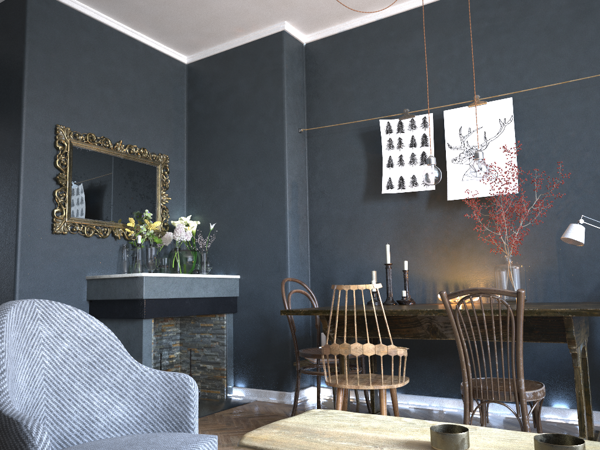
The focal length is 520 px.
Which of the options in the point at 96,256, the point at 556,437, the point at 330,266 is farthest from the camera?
the point at 330,266

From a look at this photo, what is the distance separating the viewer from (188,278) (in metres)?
3.78

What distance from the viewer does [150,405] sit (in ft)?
5.15

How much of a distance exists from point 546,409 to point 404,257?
1337mm

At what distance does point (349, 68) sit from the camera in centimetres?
421

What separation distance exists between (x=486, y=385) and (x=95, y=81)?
3455 mm

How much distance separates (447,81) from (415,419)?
3184 millimetres

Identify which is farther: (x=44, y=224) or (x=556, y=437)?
(x=44, y=224)

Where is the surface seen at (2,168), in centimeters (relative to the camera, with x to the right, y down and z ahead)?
(-202, -44, 354)

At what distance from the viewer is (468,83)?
368cm

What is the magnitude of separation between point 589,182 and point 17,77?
380cm

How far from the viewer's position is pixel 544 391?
7.09 ft

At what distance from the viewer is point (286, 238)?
4.04 m

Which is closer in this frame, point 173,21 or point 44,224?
point 44,224

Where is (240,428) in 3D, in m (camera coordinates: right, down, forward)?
(-0.36, 1.19, 3.17)

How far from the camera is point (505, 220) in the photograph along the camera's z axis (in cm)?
318

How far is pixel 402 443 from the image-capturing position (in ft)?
2.95

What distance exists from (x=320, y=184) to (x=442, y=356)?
1.64 m

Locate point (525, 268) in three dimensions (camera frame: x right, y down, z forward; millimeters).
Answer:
(1464, 225, 3369)

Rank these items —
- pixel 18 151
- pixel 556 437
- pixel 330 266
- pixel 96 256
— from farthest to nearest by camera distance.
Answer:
pixel 330 266 > pixel 96 256 > pixel 18 151 > pixel 556 437

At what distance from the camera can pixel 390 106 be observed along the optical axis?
13.1 feet

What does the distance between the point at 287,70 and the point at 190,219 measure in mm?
1536

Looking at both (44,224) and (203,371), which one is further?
(203,371)
